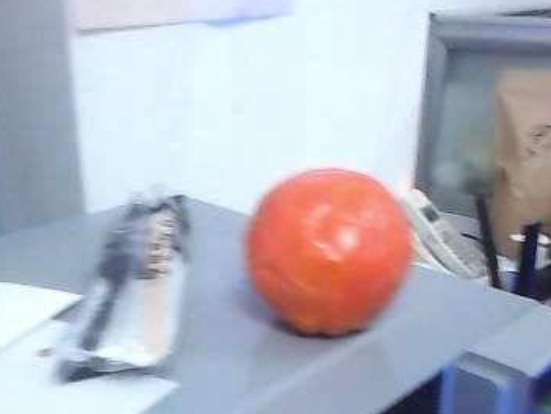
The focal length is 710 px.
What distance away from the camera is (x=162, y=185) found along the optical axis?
68.2 cm

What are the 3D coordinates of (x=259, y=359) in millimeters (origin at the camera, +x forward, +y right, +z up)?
(299, -7, -65)

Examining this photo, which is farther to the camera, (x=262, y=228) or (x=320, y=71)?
(x=320, y=71)

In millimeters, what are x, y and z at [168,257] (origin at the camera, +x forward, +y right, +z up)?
(369, -56, -27)

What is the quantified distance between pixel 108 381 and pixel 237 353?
0.058 m

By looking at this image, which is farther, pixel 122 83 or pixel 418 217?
pixel 418 217

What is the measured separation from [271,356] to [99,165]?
1.200 ft

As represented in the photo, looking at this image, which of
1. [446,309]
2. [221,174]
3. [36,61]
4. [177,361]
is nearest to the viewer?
[177,361]

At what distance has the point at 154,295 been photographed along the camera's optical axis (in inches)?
13.10

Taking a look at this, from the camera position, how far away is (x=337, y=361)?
30.1 centimetres

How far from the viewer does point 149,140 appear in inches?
25.97

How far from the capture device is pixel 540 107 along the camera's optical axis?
1027 mm

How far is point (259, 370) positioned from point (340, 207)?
0.248 ft

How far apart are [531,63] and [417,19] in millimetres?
240

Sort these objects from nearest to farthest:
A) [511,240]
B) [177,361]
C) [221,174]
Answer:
[177,361] → [221,174] → [511,240]

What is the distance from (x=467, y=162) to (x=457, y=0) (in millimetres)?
333

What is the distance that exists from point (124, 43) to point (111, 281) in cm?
32.0

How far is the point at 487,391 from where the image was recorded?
0.305 meters

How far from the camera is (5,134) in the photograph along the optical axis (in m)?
0.674

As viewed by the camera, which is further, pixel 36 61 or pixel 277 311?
pixel 36 61

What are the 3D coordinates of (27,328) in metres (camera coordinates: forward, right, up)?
(0.312, -0.111, -0.054)

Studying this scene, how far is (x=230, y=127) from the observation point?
74.5cm

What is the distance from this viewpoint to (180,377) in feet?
0.929
